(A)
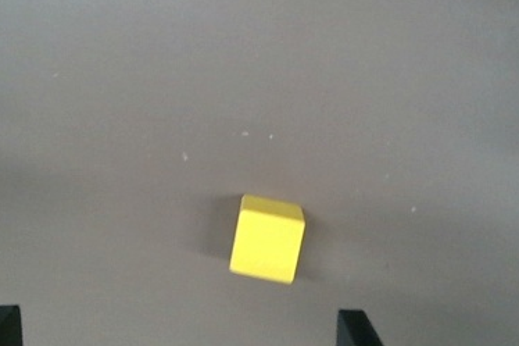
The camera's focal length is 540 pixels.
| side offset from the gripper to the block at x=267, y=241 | Right 49 millimeters |
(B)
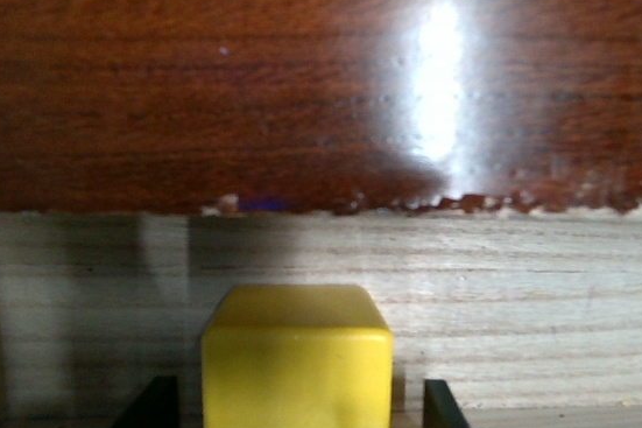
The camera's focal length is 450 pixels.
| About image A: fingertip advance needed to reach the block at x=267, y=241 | 239 millimeters |
